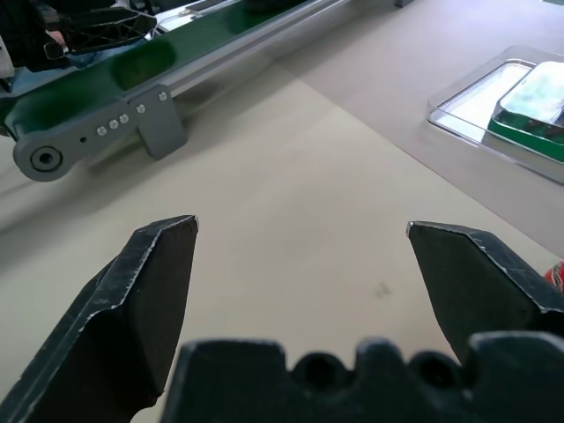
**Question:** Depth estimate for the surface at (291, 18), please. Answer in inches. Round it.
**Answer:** 16 inches

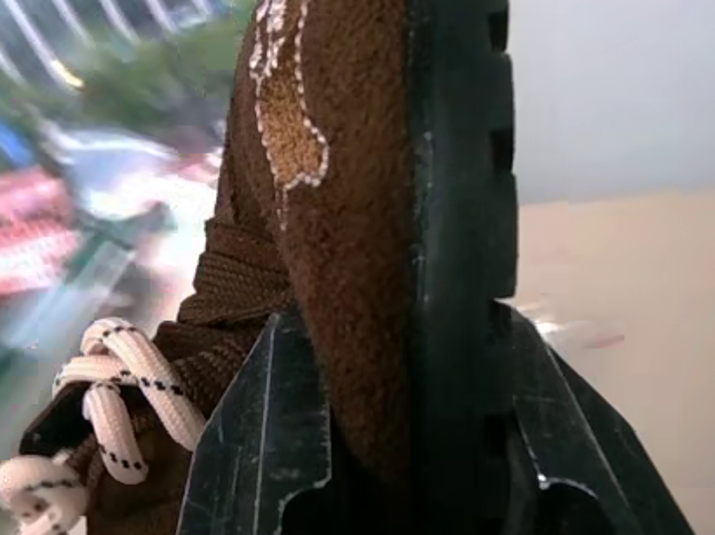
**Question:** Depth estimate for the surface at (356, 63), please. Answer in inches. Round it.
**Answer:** 3 inches

